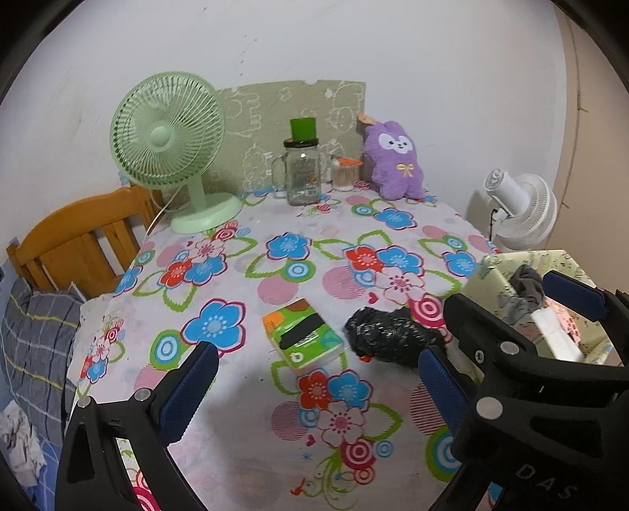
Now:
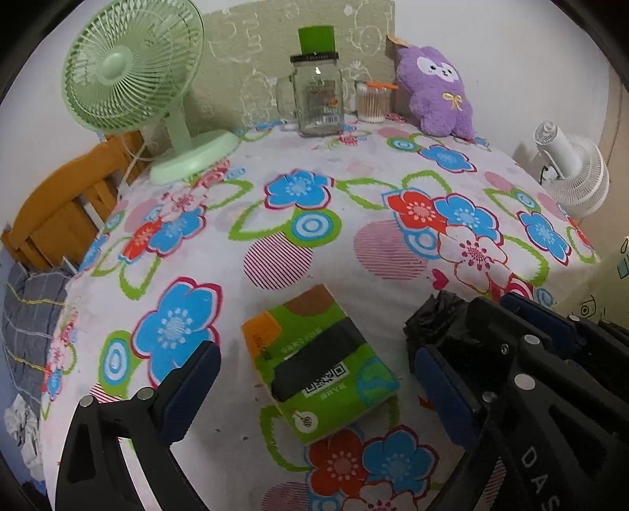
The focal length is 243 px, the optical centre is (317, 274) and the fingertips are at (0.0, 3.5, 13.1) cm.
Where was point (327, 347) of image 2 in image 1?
[307, 325]
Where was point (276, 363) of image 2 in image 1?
[282, 333]
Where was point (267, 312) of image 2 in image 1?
[276, 311]
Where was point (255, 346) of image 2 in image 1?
[271, 326]
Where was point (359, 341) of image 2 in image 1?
[321, 321]
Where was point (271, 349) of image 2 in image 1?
[279, 327]
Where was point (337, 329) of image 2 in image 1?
[311, 317]
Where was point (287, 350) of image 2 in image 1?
[287, 327]
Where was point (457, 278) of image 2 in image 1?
[384, 297]
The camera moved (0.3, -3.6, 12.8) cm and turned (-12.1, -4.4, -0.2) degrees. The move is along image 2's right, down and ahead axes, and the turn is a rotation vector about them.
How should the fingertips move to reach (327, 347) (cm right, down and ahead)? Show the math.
In image 1: (307, 325)
Lens distortion: small
Corrected for the turn = (307, 325) rotated by (12.1, 4.4, 0.2) degrees = (326, 273)
Disparity in y = 273 - 347 = -74 px
Pixels from centre = 273 - 274 = -1 px
Depth = (focal length × move down - pixels from centre × move ahead) / disparity = (243 × (-3.6) - (-1) × 12.8) / (-74) = (-874.8 - (-12.8)) / (-74) = -862 / (-74) = 11.6 cm
Right of the camera = (x - centre x) × depth / focal length = (327 - 317) × 11.6 / 243 = 0.5 cm
Down from the camera = (y - centre y) × depth / focal length = (347 - 274) × 11.6 / 243 = 3.5 cm
From the fingertips = (right, down, depth) - fingertips = (0.5, 3.5, 11.6) - (0.0, 3.5, 13.1) = (0.5, 0.0, -1.5) cm
Between the fingers? yes
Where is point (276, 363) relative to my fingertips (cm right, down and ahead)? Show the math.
In image 1: (282, 333)
Lens distortion: small
Corrected for the turn = (282, 333) rotated by (12.1, 4.4, 0.2) degrees = (302, 280)
Disparity in y = 280 - 363 = -83 px
Pixels from centre = 280 - 274 = 6 px
Depth = (focal length × move down - pixels from centre × move ahead) / disparity = (243 × (-3.6) - 6 × 12.8) / (-83) = (-874.8 - 76.8) / (-83) = -951.6 / (-83) = 11.5 cm
Right of the camera ≈ -2.0 cm
Down from the camera ≈ 4.5 cm
From the fingertips = (right, down, depth) - fingertips = (-2.0, 4.5, 11.5) - (0.0, 3.5, 13.1) = (-2.0, 1.0, -1.6) cm
Between the fingers? maybe
